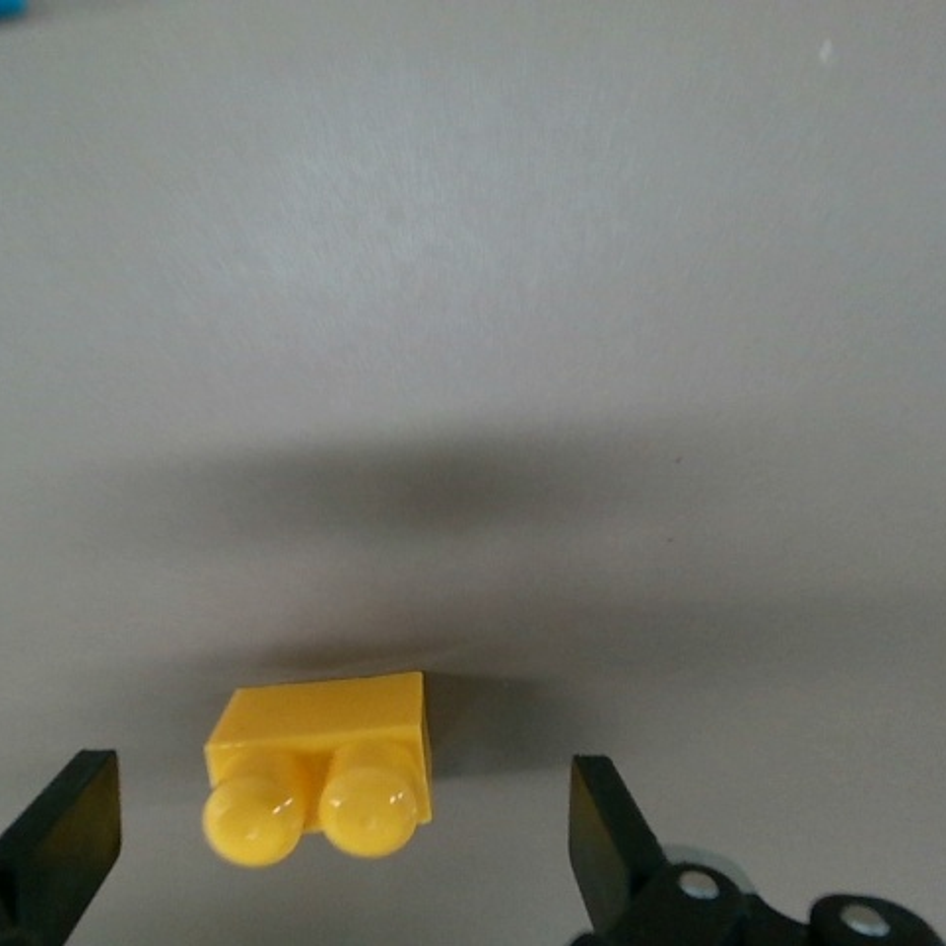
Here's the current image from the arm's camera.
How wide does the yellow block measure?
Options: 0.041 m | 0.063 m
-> 0.063 m
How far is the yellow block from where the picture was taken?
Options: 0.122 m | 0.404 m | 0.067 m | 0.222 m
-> 0.222 m
